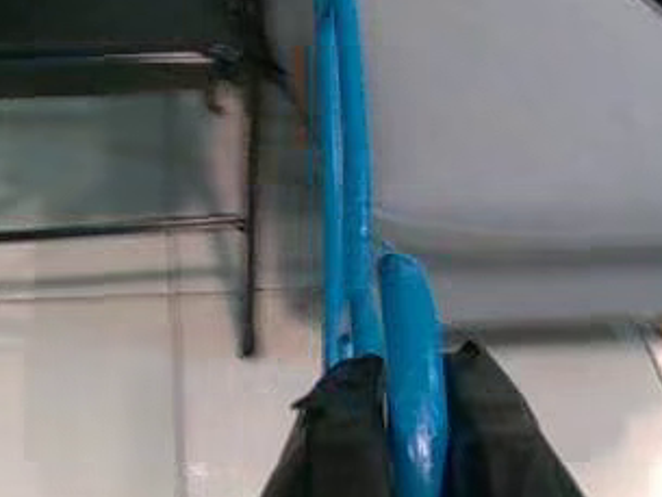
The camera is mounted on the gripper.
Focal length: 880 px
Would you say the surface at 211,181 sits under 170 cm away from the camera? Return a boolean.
True
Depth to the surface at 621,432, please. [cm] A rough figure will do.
About 96 cm.
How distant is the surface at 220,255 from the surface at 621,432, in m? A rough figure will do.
About 0.50 m.
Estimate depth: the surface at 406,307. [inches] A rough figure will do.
About 4 in.
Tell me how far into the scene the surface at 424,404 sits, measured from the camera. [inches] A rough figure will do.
About 3 in.
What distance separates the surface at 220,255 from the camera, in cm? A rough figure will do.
About 106 cm.
